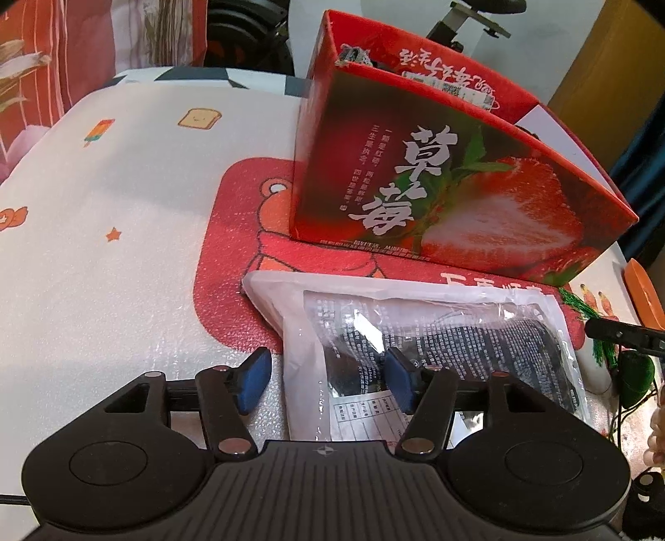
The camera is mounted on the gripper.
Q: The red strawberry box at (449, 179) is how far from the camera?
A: 0.17 m
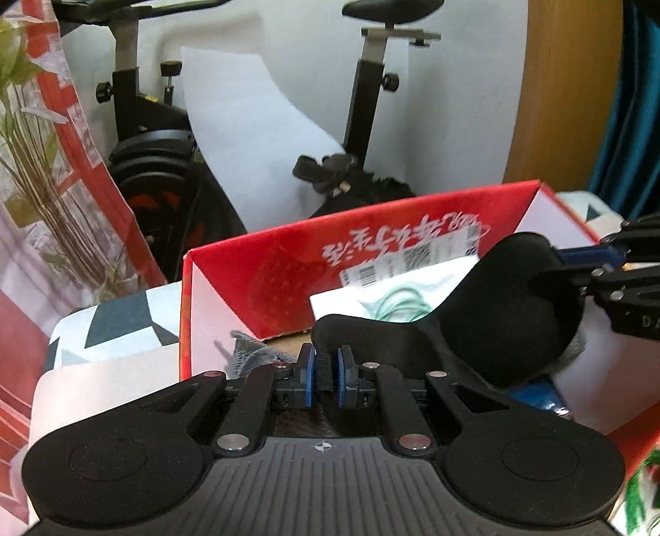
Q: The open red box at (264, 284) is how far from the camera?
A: 0.23 m
